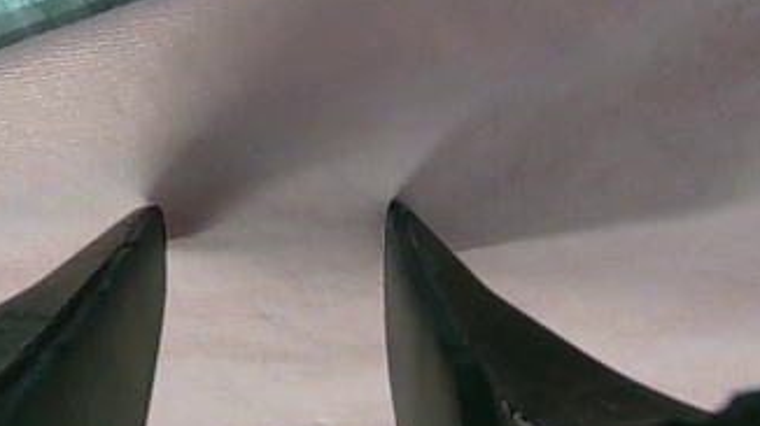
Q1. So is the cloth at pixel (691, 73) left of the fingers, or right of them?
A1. right

